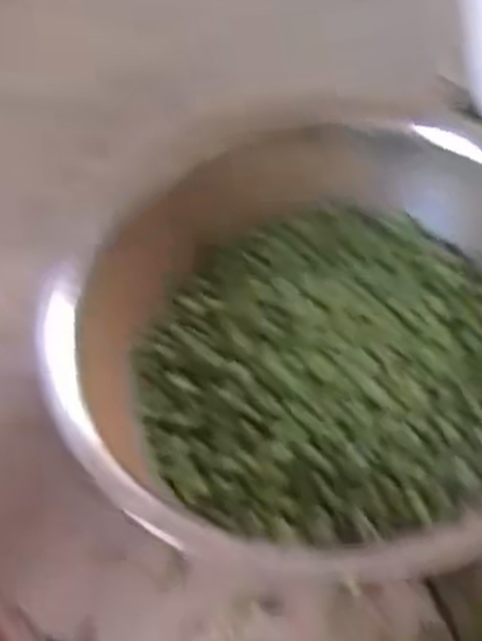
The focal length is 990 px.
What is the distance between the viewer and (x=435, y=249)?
0.936 meters

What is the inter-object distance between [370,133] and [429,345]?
0.206 m

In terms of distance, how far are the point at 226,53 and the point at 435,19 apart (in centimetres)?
31.6

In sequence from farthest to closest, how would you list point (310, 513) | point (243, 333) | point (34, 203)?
1. point (34, 203)
2. point (243, 333)
3. point (310, 513)

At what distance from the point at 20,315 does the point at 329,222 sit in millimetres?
345

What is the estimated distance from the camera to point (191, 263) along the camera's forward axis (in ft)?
3.168

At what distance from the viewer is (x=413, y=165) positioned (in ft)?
2.998

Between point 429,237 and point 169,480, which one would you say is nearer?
point 169,480

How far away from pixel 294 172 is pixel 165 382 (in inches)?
9.38

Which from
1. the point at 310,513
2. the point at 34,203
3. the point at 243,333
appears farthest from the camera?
the point at 34,203

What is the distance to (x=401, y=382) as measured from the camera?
2.760 ft

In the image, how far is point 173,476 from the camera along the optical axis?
0.852 metres

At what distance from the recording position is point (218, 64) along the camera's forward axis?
4.393 feet

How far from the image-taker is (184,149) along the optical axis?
1.071 metres

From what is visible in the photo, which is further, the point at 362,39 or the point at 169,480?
the point at 362,39

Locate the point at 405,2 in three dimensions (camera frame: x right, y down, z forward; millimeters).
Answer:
(194, -375, 1170)

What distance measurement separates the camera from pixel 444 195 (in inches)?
35.90

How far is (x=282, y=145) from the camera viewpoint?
0.956 meters

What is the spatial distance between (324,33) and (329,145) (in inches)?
16.06

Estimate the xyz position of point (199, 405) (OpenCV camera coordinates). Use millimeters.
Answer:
(-36, 75, 879)

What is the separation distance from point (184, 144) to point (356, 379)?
364 mm

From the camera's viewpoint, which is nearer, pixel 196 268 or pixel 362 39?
pixel 196 268

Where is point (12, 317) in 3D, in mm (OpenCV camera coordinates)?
(-240, -3, 1064)
